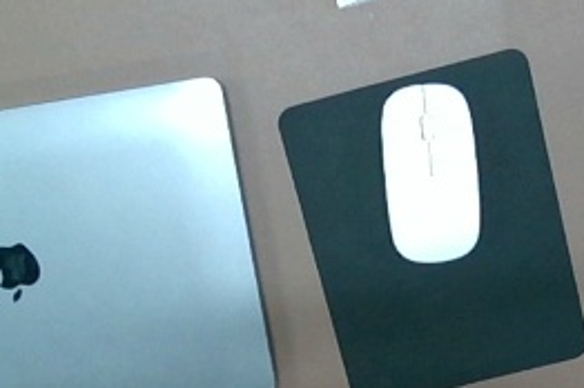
Prompt: Which side edge of the frame is the laptop closest to: right or left?
Response: left

Prompt: Would sliding the laptop rightward in the image start closing the horizontal gap to the mouse?
Response: yes

Prompt: With col = int(2 * x / width), which index would the mouse get, column 0 or column 1?
Response: column 1

